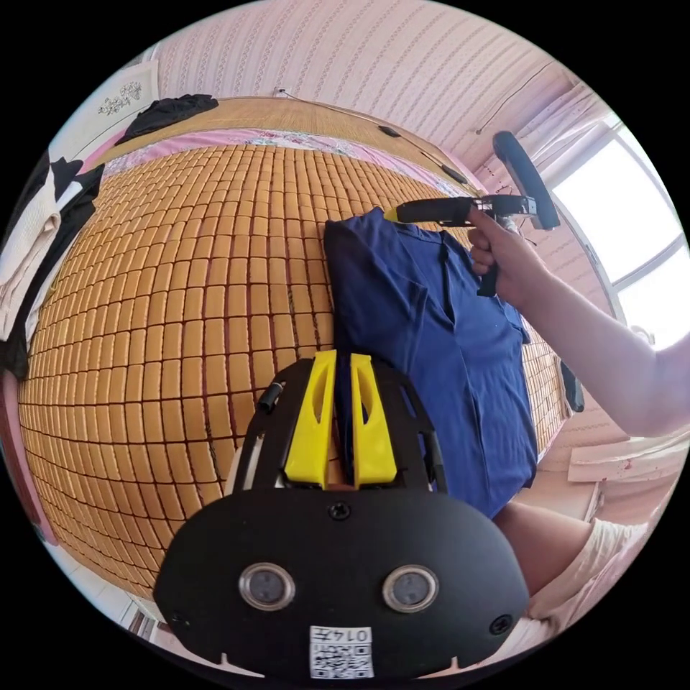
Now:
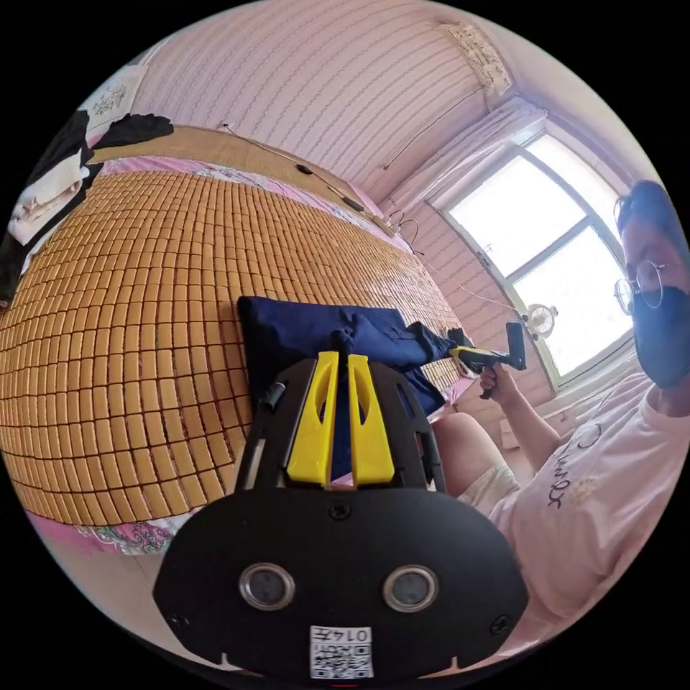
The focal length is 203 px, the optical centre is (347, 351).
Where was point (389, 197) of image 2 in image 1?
[484, 165]
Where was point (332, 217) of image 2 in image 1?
[438, 193]
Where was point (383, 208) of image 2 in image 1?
[481, 178]
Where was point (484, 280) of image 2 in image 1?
[592, 282]
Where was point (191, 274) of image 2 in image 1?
[253, 329]
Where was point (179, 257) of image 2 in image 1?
[228, 293]
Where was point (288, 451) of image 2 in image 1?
on the gripper
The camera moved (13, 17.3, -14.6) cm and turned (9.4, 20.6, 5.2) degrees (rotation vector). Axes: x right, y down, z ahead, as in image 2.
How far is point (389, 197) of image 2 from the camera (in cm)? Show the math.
Same point in image 1: (484, 165)
Lens distortion: too large to triangulate
Depth by eye ≈ 190.1 cm
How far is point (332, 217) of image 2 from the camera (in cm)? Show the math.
Same point in image 1: (438, 193)
Lens distortion: too large to triangulate
Depth by eye ≈ 86.5 cm
